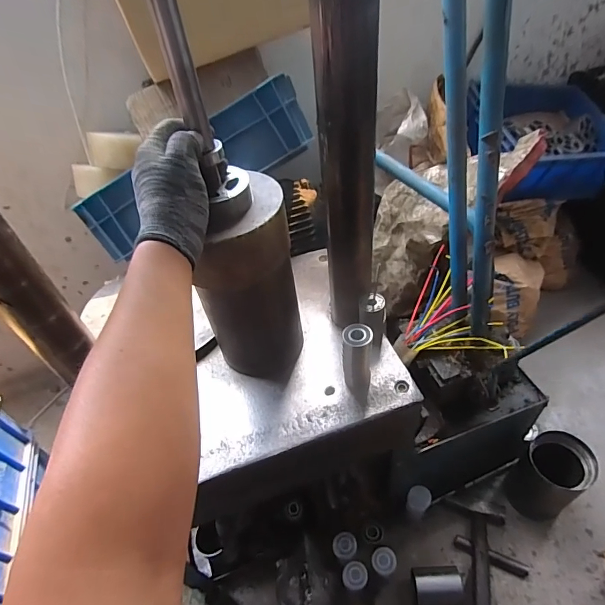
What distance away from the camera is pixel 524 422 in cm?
81.7

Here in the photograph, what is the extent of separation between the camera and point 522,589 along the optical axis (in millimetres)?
720

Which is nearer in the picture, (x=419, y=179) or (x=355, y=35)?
(x=355, y=35)

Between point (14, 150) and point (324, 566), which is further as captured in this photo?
point (14, 150)

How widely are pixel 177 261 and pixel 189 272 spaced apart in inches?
0.87

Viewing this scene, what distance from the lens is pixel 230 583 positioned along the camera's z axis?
2.510 ft

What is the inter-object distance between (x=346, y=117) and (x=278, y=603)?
0.84 m

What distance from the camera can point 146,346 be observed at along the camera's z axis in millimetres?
295

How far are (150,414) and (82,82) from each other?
822 millimetres

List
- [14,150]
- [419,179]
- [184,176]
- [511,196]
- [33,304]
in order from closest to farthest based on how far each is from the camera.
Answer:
[184,176] < [33,304] < [419,179] < [14,150] < [511,196]

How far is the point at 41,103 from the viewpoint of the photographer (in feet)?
2.91

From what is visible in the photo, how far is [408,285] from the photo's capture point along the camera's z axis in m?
0.79

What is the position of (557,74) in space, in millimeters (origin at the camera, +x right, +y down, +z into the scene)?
(736, -640, 1225)

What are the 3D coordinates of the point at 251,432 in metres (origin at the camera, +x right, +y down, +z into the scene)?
(-0.068, 0.183, 0.553)

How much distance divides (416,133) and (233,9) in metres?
0.48

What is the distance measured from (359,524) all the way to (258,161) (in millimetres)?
747

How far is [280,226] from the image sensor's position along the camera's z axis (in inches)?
19.03

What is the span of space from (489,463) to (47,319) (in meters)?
0.86

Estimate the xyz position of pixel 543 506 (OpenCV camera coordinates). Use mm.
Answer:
(503, 428, 793)

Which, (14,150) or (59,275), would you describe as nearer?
(14,150)

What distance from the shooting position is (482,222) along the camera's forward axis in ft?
1.79

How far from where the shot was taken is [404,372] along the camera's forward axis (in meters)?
0.59

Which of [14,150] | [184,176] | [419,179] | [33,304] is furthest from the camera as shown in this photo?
[14,150]
